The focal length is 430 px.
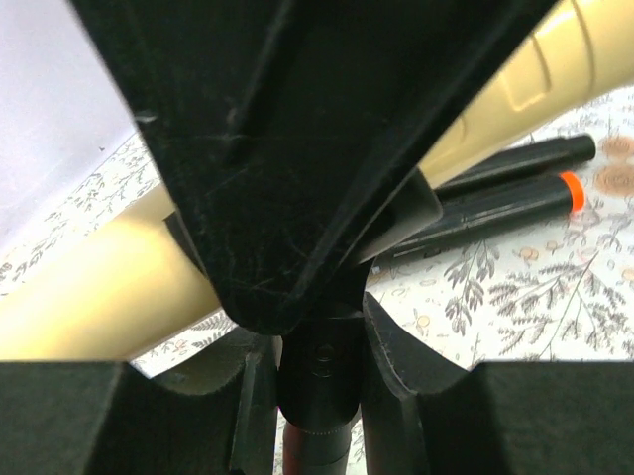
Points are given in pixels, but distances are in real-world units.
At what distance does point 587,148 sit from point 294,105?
14.66 inches

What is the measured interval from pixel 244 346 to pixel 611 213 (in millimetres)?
346

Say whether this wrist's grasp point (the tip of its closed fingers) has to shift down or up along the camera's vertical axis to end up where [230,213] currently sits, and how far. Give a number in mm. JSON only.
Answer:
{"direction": "up", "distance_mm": 24}

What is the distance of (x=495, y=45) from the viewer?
0.047 metres

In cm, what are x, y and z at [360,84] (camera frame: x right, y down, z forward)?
(0.6, -2.0, 5.7)

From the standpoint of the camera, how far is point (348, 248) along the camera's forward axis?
72mm

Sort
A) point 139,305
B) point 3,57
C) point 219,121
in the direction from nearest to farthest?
1. point 219,121
2. point 139,305
3. point 3,57

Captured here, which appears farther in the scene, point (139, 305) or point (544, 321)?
point (544, 321)

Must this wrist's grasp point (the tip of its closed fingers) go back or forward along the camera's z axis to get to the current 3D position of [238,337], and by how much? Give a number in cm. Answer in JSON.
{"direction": "back", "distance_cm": 5.1}

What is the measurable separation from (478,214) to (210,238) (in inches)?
11.70

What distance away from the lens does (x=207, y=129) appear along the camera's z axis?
62 millimetres

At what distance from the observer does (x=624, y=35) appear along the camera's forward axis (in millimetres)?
71

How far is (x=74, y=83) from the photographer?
0.613m

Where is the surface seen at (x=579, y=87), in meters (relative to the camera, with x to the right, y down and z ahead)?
(0.048, -0.027, 0.076)

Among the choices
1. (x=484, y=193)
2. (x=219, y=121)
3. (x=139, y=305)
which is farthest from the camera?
(x=484, y=193)

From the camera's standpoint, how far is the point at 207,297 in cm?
9.2

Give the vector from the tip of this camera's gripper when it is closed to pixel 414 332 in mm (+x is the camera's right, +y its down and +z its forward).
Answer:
(71, 51, 169)

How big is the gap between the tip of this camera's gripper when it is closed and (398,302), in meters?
0.202

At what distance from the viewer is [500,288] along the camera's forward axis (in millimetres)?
318

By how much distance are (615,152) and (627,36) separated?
0.362 metres

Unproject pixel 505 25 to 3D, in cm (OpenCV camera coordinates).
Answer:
(2.0, -2.3, 4.5)

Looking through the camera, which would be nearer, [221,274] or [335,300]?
[221,274]

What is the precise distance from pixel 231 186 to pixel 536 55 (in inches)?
2.23

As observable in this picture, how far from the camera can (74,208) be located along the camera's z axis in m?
0.585

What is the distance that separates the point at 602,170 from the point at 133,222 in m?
0.392

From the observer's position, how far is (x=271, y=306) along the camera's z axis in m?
0.078

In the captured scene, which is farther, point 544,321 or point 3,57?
point 3,57
